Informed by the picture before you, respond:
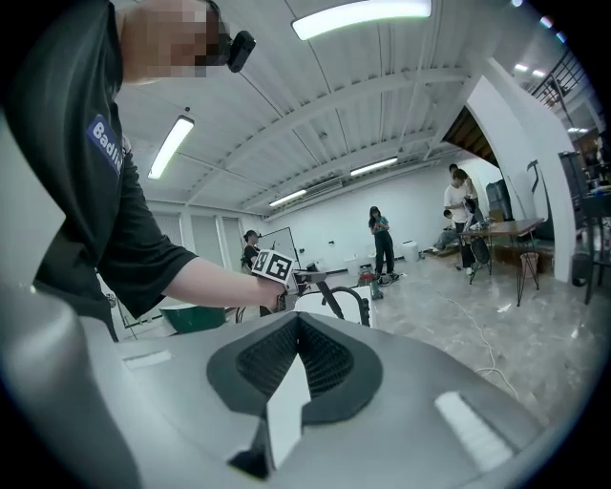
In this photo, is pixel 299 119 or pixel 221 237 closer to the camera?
pixel 299 119

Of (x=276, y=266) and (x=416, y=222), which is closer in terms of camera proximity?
(x=276, y=266)

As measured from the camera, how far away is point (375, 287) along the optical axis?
2444 mm

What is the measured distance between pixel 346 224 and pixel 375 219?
171.4cm

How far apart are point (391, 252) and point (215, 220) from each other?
5.350m

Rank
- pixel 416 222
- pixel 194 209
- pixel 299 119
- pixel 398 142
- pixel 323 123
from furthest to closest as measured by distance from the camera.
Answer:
pixel 416 222, pixel 194 209, pixel 398 142, pixel 323 123, pixel 299 119

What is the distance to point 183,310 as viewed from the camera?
7.484 ft

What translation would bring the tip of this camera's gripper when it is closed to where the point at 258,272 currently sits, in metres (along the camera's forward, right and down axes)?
(0.227, -0.096, 0.026)

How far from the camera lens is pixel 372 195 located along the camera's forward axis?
4837mm

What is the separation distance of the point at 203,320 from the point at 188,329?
1.329ft

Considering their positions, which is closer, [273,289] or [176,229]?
[273,289]

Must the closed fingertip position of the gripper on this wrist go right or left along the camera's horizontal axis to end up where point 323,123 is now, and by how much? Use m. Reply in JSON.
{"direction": "right", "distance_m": 0.425}

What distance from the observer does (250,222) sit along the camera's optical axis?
5572 mm

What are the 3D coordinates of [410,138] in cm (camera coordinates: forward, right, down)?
(267.2, 280.0, -260.1)

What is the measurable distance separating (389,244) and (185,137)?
483.9 cm

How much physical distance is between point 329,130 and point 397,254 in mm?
4505

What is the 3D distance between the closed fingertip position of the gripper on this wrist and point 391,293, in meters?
3.050

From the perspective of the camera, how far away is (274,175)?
3716mm

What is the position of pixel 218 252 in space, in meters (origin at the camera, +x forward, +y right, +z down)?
(4.138, -2.613, 0.393)

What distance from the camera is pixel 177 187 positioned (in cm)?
272.3

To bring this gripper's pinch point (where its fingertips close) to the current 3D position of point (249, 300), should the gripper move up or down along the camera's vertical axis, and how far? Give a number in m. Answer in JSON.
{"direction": "down", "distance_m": 0.088}

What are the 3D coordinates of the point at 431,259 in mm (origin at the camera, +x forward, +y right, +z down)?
(3343, 3888, 567)

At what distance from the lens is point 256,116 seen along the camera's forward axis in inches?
70.24

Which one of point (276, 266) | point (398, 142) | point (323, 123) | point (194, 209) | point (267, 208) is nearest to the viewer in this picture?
point (276, 266)

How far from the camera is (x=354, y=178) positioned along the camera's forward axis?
4.989m

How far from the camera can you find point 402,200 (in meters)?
4.410

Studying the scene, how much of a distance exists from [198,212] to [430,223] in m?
7.634
